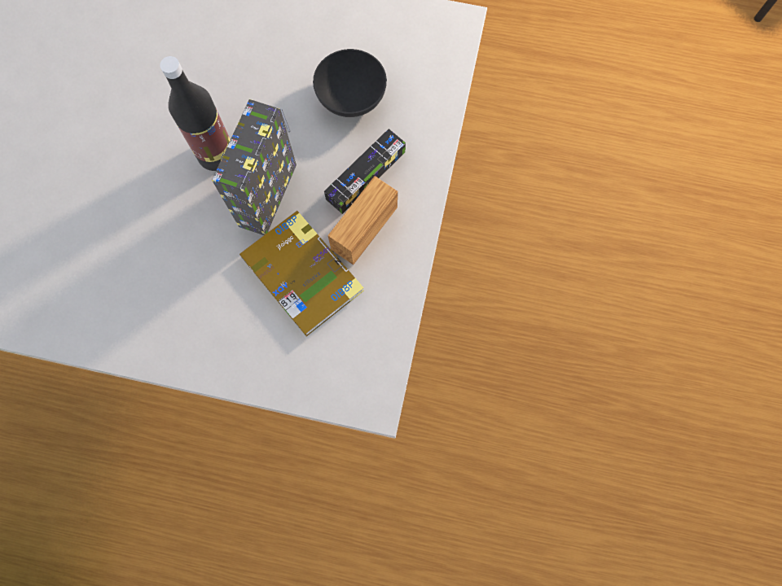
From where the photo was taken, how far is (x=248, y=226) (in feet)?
4.28

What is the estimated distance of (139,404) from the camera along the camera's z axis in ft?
6.84

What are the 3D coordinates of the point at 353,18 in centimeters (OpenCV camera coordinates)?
(-7.9, -58.5, 146.1)

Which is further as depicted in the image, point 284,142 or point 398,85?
point 398,85

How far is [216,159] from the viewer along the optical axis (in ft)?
4.33

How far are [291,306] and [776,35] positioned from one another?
7.121ft

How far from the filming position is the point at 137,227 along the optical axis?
133.0 cm

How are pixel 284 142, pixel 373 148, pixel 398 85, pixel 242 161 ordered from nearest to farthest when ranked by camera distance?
1. pixel 242 161
2. pixel 284 142
3. pixel 373 148
4. pixel 398 85

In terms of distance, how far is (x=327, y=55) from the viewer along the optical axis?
137.1 cm

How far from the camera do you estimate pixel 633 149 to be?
2.32 m

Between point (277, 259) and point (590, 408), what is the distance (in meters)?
1.21

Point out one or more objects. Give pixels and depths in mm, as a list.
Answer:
- bottle (195, 115): 1177 mm
- box (365, 170): 1318 mm

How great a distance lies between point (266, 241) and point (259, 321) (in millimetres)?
152

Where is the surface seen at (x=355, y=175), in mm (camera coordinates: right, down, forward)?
(-68, -226, 1316)

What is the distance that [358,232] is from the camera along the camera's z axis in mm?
1244

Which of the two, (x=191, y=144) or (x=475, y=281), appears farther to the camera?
(x=475, y=281)

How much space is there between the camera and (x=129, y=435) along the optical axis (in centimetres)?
206.0

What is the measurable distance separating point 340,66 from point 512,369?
1.11 meters
